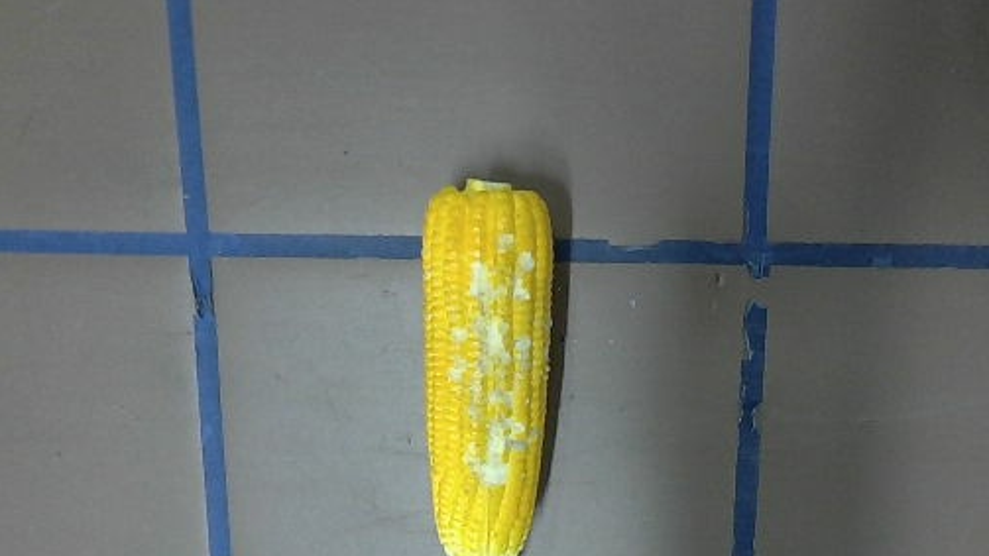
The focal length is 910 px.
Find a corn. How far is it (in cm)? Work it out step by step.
Position in the image: (488, 232)
Opposite edges: (427, 395), (545, 395)
Span in pixels = 545 - 427 = 118 px
Actual span ≈ 4.7 cm
Distance = focal length × actual span / span in pixels = 910 × 4.7 / 118 = 36.2 cm
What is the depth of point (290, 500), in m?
0.412
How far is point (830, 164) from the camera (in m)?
0.374
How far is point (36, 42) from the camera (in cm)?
37.1
